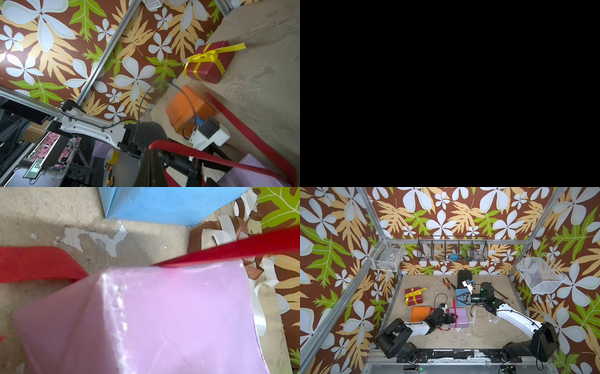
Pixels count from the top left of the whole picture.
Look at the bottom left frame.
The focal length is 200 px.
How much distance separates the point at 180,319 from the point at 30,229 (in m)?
0.104

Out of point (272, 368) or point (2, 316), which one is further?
point (272, 368)

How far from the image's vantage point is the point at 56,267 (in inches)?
4.83

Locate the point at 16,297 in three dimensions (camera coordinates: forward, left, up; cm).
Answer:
(10.4, 7.5, -0.9)

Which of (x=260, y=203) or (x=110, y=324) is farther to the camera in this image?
(x=260, y=203)

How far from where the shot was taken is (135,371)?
57mm

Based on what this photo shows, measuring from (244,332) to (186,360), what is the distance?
2.65 inches

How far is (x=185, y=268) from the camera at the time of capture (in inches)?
3.55

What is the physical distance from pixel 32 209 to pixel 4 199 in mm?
15

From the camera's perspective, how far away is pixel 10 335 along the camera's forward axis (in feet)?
0.318

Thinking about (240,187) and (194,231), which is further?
(194,231)

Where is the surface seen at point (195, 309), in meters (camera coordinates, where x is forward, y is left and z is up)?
(0.089, -0.020, -0.013)

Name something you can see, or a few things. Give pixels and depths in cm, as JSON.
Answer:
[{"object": "lilac box", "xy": [160, 341], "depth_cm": 6.8}]

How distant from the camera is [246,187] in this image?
206mm

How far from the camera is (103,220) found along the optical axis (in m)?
0.164

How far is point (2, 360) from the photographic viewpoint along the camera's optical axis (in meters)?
0.091

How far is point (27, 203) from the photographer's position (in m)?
0.122

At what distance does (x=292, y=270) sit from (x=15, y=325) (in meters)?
0.692
